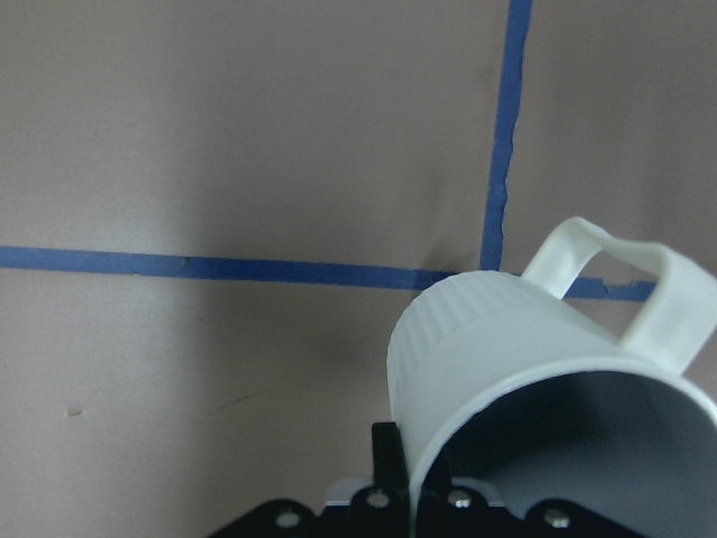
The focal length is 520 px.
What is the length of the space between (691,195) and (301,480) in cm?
23.0

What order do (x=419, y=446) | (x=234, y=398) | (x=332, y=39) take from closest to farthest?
1. (x=419, y=446)
2. (x=332, y=39)
3. (x=234, y=398)

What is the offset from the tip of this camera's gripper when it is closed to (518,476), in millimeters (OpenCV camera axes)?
(46, 20, 35)

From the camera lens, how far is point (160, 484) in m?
0.255

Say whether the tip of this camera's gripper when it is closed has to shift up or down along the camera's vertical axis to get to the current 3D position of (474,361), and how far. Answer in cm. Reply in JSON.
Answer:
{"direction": "up", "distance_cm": 3.2}

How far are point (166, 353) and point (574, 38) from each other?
231 mm

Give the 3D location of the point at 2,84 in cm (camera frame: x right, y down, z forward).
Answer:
(-15.2, -7.9, 21.9)

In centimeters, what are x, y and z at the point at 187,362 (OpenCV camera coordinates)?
(-8.2, 4.3, 24.4)

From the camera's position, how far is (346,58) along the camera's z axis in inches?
8.77

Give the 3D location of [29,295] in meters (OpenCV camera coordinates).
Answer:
(-0.150, 0.011, 0.235)

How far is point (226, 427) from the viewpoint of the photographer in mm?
251

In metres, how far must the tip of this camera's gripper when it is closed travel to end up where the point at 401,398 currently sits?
0.018

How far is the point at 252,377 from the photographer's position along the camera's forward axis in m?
0.247

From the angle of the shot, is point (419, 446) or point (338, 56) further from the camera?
point (338, 56)

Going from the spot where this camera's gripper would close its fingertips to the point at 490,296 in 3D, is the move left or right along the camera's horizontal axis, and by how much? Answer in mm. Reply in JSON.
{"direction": "right", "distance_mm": 33}

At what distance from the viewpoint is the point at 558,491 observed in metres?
0.183

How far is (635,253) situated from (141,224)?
0.219 metres

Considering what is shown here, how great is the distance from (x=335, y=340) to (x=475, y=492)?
0.448 ft

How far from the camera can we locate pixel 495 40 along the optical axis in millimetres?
224

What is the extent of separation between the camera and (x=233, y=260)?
23.6 cm

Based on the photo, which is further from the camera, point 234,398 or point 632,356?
point 234,398

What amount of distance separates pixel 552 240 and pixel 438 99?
80 millimetres

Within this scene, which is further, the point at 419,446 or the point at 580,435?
the point at 580,435

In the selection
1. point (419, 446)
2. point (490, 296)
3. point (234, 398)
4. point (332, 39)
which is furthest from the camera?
point (234, 398)

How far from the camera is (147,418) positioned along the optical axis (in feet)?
0.814

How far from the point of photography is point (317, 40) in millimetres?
221

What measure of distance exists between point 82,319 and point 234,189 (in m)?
0.093
